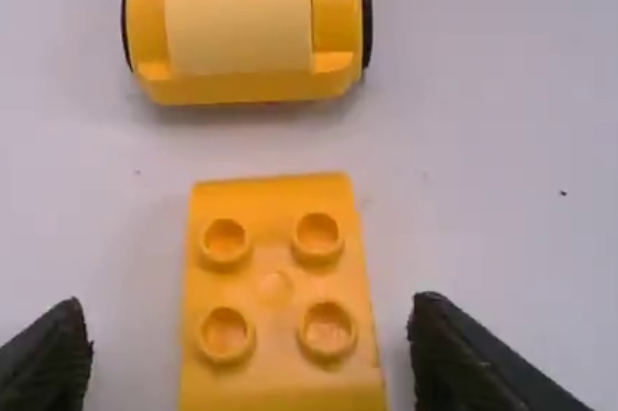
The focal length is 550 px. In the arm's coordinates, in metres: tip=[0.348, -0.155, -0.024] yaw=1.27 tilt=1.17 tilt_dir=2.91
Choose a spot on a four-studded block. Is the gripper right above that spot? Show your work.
Four-studded block: at (274, 293)
Where the gripper would land: (250, 325)
Gap right in the picture ≈ 0.006 m
Gap up in the picture ≈ 0.002 m
Picture right, in the arm's axes = (cos(yaw), sin(yaw)) = (cos(1.27), sin(1.27)) = (0.296, 0.955)
Picture up, in the arm's axes = (-sin(yaw), cos(yaw)) = (-0.955, 0.296)
Move = gap right · picture right + gap up · picture up = 0.006 · (0.296, 0.955) + 0.002 · (-0.955, 0.296) = (0.000, 0.006) m
New position = tip + move = (0.348, -0.155) + (0.000, 0.006) = (0.348, -0.149) m
Length of the move = √(0.000² + 0.006²) = 0.006 m
Lined up (within 0.02 m)? 0.006 < 0.02, so yes
